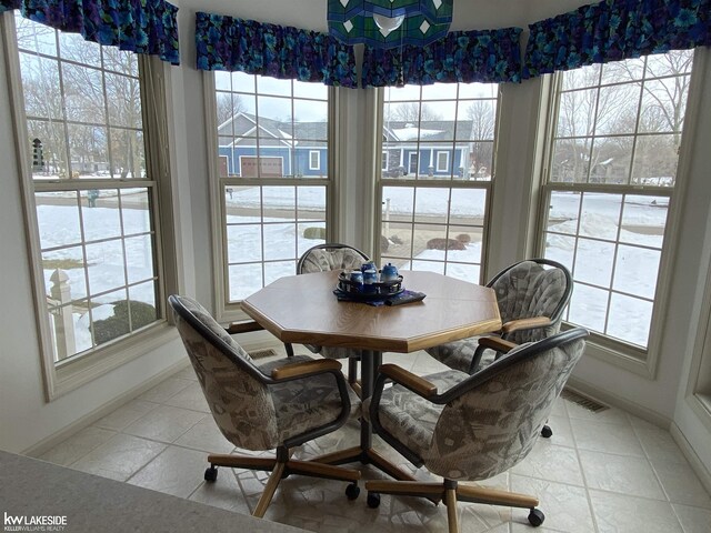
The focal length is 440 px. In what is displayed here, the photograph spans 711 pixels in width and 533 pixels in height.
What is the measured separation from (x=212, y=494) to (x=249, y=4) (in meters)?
3.16

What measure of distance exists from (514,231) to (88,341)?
3064mm

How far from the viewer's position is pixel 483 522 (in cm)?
186

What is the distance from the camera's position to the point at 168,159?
9.91 feet

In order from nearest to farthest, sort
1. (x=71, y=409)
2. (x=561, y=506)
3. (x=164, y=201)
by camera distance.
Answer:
(x=561, y=506), (x=71, y=409), (x=164, y=201)

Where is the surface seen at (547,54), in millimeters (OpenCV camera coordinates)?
(1298, -1434, 2977)

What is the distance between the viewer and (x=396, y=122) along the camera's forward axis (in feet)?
12.1

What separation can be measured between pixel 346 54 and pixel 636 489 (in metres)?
3.37

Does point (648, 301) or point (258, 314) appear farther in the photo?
point (648, 301)

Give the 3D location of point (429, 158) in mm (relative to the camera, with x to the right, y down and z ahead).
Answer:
(620, -909, 3688)

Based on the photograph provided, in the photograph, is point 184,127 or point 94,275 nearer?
point 94,275

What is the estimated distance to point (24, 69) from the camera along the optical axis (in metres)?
2.13

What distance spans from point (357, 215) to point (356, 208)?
0.07 m

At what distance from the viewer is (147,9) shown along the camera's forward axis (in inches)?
102

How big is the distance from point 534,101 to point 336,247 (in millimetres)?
1793

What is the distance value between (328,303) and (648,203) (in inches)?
81.6

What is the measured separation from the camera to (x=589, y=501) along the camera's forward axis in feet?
6.57

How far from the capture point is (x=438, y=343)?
1804 mm

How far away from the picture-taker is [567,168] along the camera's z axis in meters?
3.16

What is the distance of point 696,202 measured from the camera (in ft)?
7.90

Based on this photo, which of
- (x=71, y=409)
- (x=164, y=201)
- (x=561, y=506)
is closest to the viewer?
(x=561, y=506)

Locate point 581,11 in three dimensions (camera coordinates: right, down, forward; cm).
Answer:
(141, -159, 274)

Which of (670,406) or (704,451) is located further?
(670,406)
